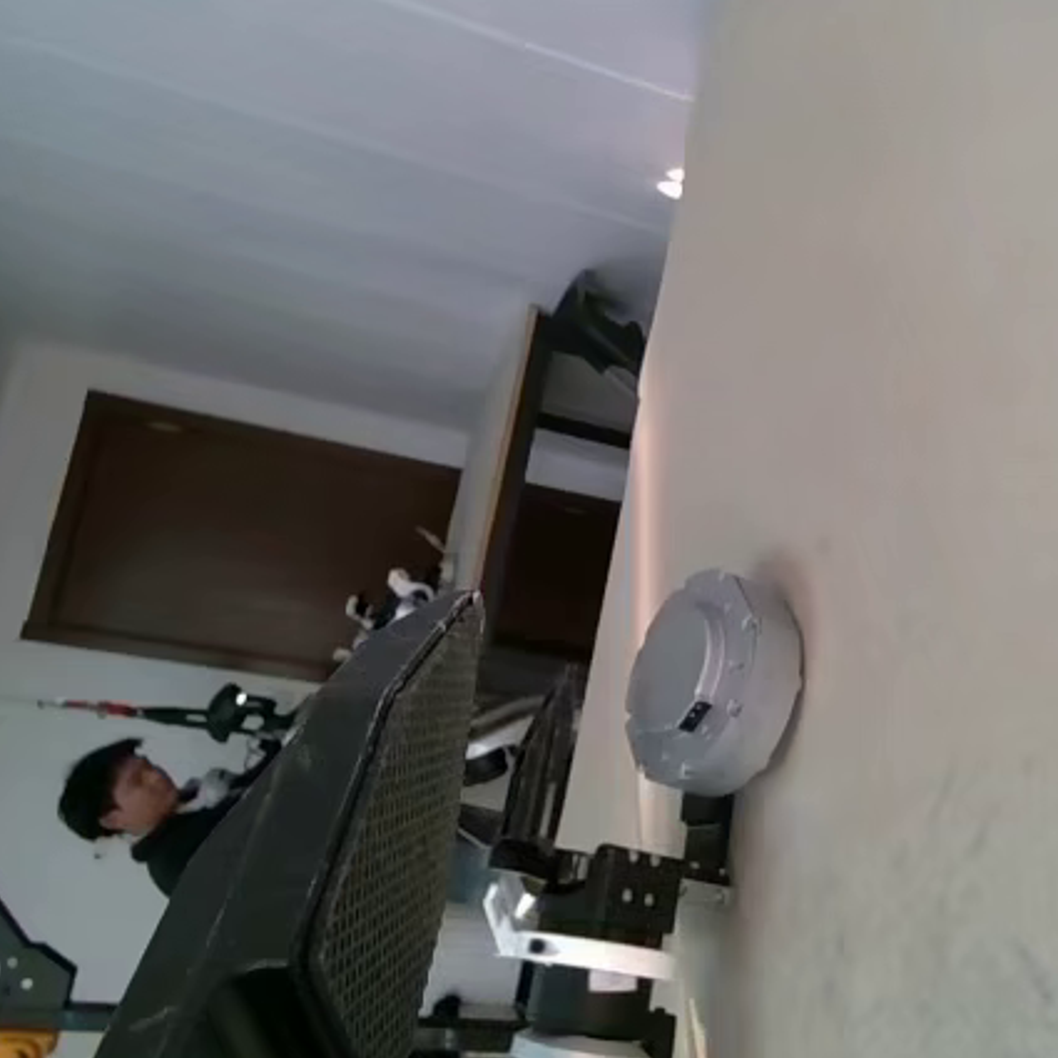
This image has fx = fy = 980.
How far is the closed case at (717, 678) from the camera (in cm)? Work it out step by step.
True size ≈ 9.0 cm
Endpoints: (674, 787), (758, 577)
Apparent size = √((758 − 674)² + (787 − 577)²) = 226 px
Depth = focal length × true size ÷ apparent size = 980 × 9.0 ÷ 226 = 39.0 cm
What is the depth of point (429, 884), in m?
0.08
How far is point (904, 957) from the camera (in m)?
0.26
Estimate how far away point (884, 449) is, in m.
0.34
